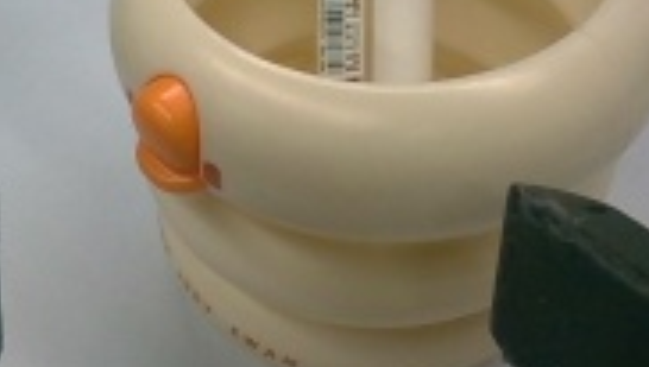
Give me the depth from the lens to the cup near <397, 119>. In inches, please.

roughly 4.6 in

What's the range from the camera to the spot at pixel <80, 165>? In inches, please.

roughly 9.1 in

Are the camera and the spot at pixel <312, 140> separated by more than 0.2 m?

no

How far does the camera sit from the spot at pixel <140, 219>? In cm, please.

roughly 22.1 cm

